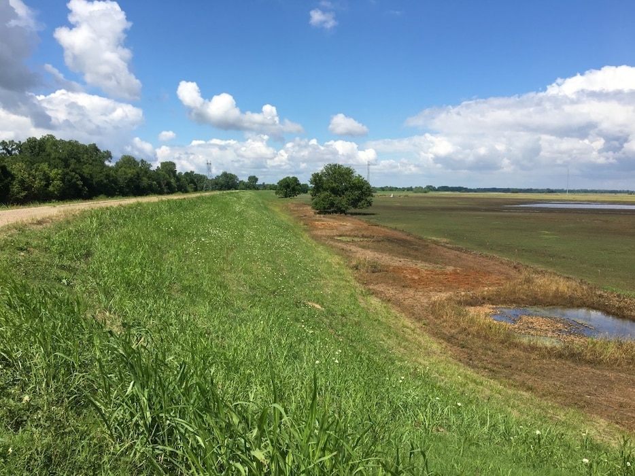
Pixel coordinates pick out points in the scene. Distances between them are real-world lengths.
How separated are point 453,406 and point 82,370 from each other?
6.01 m

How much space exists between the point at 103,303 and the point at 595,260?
1317 inches

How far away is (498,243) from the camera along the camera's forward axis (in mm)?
37250

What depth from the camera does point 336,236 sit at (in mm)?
39688

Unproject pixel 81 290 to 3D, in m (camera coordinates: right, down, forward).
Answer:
(-4.62, 1.02, 7.17)

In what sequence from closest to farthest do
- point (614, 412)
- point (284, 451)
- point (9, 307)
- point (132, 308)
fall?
point (284, 451) < point (9, 307) < point (132, 308) < point (614, 412)

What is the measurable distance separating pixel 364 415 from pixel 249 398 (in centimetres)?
174

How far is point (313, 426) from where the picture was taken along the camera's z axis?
125 inches

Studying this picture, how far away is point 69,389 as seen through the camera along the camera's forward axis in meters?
3.45

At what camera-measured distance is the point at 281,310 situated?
34.9ft

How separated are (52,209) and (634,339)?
80.0 ft

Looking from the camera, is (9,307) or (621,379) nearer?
(9,307)

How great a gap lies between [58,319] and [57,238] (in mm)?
5845

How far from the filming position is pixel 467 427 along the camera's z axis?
19.1 ft

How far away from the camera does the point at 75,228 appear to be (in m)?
10.9

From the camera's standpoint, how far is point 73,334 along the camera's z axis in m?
4.34

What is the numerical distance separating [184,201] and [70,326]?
1000 inches

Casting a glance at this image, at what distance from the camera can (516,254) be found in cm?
3108

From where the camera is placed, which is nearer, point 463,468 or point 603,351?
point 463,468

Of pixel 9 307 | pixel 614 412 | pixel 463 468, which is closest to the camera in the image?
pixel 463 468

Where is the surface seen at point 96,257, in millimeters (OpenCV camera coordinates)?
(-5565, 487, 9188)

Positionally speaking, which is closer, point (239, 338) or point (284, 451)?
point (284, 451)

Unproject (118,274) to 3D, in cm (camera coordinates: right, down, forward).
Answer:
(-464, 85, 852)
